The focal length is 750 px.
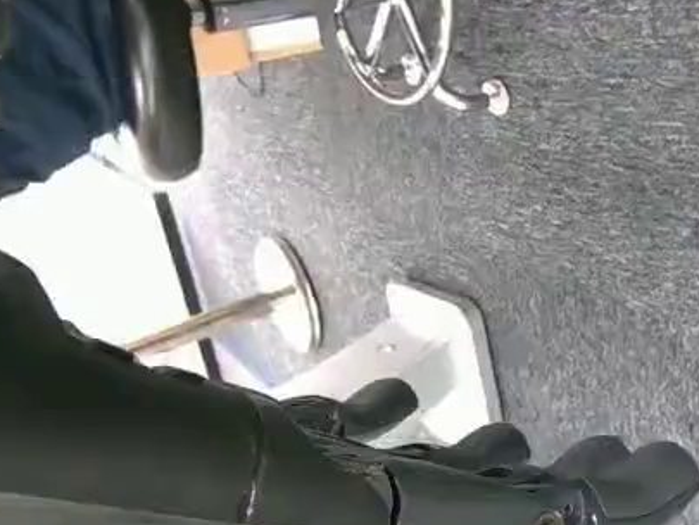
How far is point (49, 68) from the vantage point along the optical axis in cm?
69.7

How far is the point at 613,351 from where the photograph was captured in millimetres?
871

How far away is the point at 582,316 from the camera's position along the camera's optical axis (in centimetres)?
90.7

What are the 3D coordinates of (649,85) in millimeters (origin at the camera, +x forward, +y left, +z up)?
(680, -289, 172)

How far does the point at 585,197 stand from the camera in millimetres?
825

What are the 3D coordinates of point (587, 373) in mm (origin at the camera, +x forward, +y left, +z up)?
(937, -309, -146)

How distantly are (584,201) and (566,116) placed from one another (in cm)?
10.0

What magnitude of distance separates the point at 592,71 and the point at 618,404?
418 mm

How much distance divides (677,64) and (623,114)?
91 millimetres

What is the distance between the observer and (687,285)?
2.361ft

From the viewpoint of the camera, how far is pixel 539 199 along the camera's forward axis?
35.82 inches

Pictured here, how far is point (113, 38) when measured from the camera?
0.734 meters

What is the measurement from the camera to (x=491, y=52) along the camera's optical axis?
898 mm

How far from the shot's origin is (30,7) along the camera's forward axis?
0.655 m

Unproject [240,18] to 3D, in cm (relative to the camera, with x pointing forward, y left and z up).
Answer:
(85.6, 11.5, 27.0)
